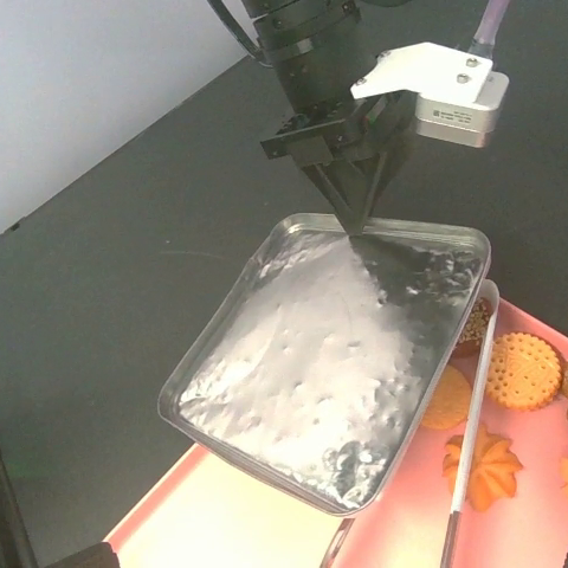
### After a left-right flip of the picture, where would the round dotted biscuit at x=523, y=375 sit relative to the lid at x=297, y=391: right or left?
left

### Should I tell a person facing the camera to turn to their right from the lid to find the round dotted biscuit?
no

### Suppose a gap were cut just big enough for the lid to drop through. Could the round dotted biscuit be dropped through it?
yes

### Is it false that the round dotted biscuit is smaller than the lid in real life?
no

